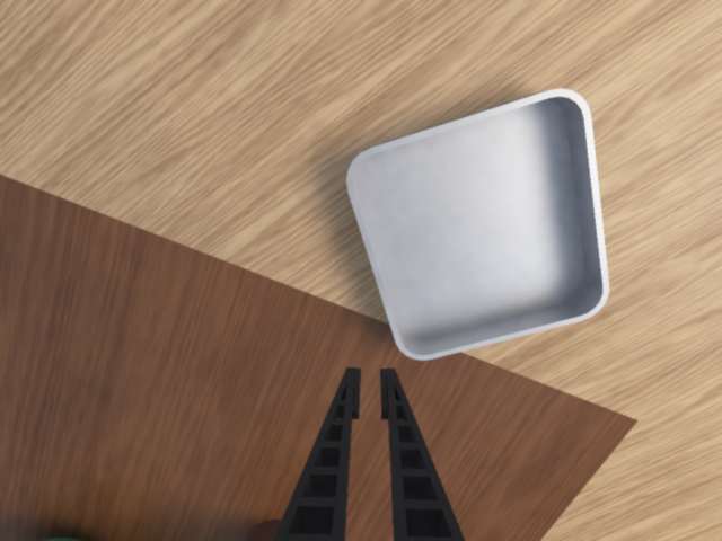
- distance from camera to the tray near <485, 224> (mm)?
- It's roughly 226 millimetres from the lens.
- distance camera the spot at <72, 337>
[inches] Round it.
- 10 inches or so.
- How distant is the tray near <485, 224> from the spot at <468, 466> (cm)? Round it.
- Estimated: 18 centimetres.
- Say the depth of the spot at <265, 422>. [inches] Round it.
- 11 inches, roughly.
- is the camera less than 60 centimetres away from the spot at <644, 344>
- yes
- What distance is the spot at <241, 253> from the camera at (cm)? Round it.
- Estimated at 24 centimetres.
